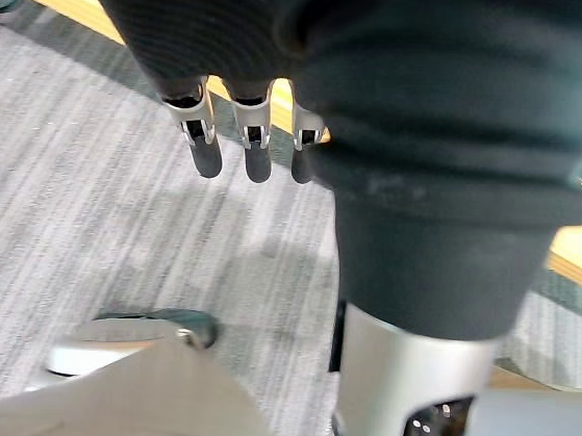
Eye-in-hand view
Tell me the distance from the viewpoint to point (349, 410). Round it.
6 centimetres.
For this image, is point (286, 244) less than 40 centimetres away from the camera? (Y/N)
N.
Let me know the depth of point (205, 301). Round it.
53 centimetres.
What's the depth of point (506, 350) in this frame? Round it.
68 centimetres.
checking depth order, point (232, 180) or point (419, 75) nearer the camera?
Point (419, 75).
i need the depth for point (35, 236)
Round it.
49 centimetres.
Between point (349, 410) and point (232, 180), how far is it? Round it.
55 centimetres.
